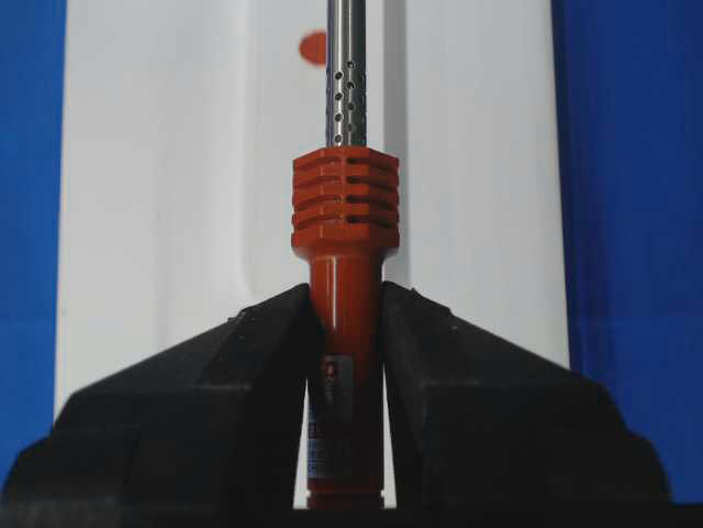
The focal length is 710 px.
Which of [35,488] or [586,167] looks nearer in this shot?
[35,488]

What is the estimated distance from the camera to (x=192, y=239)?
0.31 m

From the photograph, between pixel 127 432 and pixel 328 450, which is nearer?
pixel 127 432

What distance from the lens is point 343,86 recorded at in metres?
0.15

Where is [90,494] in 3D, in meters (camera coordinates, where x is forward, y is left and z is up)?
(0.066, 0.024, -0.020)

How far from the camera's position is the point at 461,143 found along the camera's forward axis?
12.73 inches

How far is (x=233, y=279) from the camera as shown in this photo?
310mm

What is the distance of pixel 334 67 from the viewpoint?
0.16 meters

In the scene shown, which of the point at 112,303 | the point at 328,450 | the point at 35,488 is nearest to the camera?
the point at 35,488

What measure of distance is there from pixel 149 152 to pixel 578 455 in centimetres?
27.9

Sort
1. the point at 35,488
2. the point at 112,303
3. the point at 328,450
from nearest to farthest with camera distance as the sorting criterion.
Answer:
the point at 35,488 < the point at 328,450 < the point at 112,303

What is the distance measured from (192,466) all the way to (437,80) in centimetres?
28.6

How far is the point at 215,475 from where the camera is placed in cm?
6.8

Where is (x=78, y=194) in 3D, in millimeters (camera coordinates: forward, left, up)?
(313, 118, 35)

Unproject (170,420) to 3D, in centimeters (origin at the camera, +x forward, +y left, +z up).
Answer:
(7.5, 1.8, -1.5)

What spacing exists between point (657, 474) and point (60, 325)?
28.0 centimetres

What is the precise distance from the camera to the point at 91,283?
0.31m

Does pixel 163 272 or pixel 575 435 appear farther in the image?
pixel 163 272

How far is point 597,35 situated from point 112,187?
23.5 cm

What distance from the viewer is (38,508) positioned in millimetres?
65

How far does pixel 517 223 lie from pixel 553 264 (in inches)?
0.93

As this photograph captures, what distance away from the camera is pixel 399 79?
0.33 metres

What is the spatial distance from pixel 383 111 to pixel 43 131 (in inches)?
6.01
